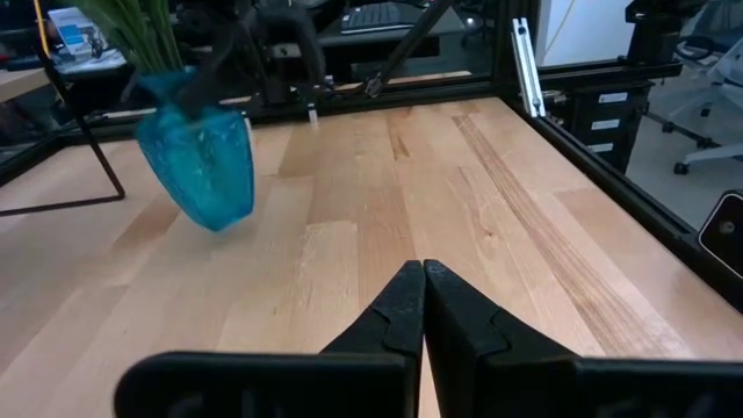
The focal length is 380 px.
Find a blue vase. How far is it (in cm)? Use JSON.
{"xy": [197, 150], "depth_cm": 29.0}
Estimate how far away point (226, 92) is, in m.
0.290
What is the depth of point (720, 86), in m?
2.390
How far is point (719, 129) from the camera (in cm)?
223.3
